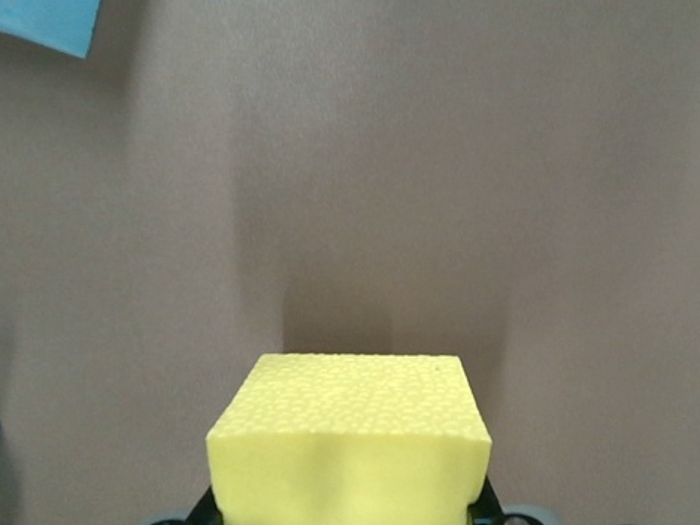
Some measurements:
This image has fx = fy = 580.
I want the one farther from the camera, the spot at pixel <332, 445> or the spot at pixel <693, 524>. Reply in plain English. The spot at pixel <693, 524> is farther.
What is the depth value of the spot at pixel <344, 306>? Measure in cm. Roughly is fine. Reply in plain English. Close to 19 cm.
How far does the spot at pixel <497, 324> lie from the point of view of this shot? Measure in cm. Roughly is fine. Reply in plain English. Roughly 19 cm from the viewpoint.
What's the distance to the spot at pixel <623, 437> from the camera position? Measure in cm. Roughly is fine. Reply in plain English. I'd say 19 cm.
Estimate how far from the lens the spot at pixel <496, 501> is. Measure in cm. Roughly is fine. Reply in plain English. It's 12 cm away.
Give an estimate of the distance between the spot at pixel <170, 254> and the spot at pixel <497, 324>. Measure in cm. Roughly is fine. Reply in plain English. Estimated: 11 cm.
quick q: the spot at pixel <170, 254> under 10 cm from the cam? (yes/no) no
